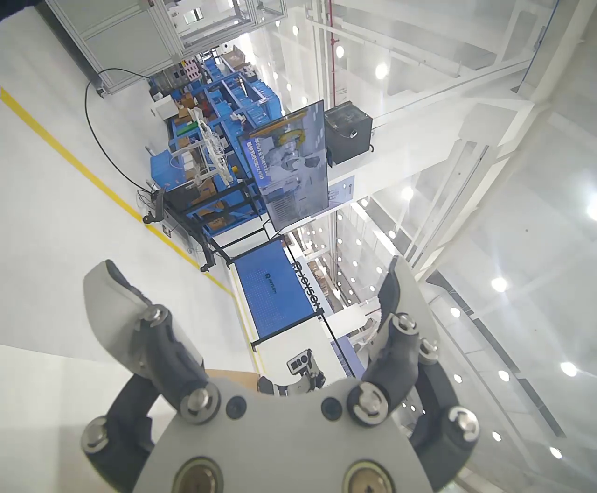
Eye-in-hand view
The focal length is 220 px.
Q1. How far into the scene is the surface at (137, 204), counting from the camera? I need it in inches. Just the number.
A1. 75.6

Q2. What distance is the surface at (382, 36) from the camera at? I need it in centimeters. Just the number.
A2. 379.9

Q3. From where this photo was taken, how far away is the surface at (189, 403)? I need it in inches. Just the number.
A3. 2.5

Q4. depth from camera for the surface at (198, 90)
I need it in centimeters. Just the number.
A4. 444.2

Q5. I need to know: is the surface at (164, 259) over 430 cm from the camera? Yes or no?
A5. No

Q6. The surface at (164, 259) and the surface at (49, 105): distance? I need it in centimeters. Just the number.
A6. 130.7

